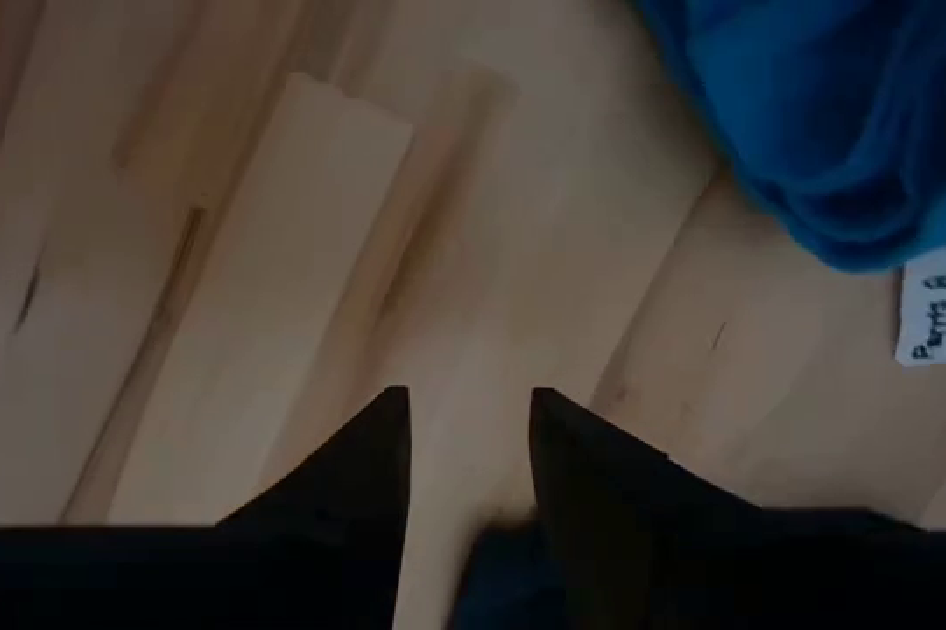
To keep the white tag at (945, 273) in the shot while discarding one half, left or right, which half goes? left
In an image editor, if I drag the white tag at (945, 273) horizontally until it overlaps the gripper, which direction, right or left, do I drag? left
